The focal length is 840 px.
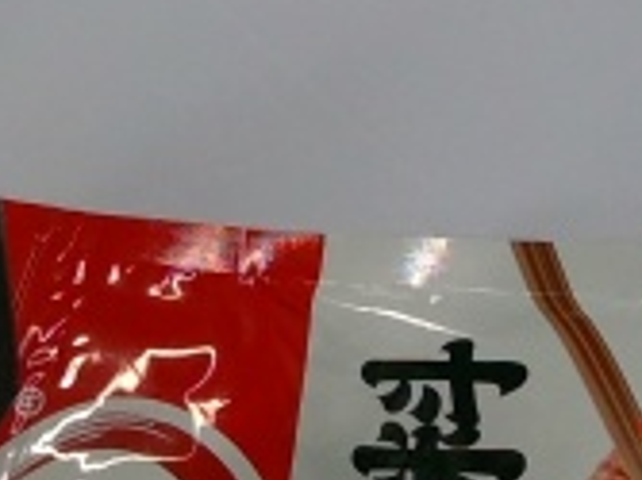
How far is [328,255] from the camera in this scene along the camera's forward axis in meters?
0.159

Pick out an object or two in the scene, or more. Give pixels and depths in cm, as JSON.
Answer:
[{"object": "red-and-white sachet", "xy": [374, 462], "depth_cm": 13.5}]

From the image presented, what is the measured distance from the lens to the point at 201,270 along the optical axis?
0.160 metres

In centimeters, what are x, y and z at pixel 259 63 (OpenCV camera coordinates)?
(-1.5, -4.2, 19.4)

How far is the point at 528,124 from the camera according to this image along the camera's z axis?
0.175 meters

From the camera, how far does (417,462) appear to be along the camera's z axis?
0.133m

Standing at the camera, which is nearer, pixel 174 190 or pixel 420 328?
pixel 420 328

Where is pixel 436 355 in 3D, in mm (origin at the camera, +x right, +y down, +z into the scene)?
(19, 19, 141)

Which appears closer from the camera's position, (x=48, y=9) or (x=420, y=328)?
(x=420, y=328)

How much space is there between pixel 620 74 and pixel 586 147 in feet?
0.070

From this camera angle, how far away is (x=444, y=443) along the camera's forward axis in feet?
0.436

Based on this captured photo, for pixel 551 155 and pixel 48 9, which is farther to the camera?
pixel 48 9

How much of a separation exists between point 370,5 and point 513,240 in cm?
7.2

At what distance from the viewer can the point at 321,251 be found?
0.523ft

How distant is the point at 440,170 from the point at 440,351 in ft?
0.146

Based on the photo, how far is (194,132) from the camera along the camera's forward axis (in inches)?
7.30

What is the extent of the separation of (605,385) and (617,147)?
58 millimetres

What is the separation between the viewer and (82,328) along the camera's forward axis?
156 mm
